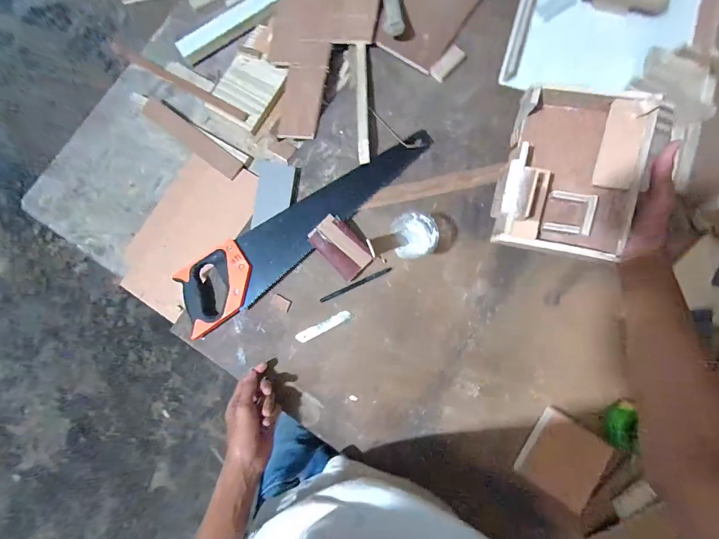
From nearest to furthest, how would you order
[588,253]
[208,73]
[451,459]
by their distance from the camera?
[588,253] < [451,459] < [208,73]

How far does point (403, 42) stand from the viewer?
1.989 ft

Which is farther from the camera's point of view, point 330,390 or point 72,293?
point 72,293

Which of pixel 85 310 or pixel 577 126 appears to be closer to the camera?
pixel 577 126

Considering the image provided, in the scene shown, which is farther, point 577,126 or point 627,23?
point 627,23

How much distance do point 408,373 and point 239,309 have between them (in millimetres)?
310

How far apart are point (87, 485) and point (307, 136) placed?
5.539 ft

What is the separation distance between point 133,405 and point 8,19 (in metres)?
1.90

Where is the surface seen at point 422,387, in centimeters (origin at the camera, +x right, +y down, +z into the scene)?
(10.6, 20.1, 54.1)

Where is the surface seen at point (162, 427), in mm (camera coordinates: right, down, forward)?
(-865, 693, 1399)

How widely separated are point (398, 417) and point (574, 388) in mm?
294

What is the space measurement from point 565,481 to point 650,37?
814 mm

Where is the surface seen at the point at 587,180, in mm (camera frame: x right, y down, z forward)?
(296, -115, 412)

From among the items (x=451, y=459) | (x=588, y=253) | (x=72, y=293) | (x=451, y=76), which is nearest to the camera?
(x=588, y=253)

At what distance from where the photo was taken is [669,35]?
61.4cm

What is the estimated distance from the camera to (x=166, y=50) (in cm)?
66.0

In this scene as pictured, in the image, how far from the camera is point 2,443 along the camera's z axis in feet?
4.19

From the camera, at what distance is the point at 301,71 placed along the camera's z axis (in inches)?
23.48

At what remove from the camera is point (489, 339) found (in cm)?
54.6

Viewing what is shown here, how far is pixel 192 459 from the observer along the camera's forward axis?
1.40m

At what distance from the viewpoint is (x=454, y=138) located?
0.58 m

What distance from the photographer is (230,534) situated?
0.38 meters

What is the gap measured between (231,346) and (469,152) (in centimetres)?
54.7
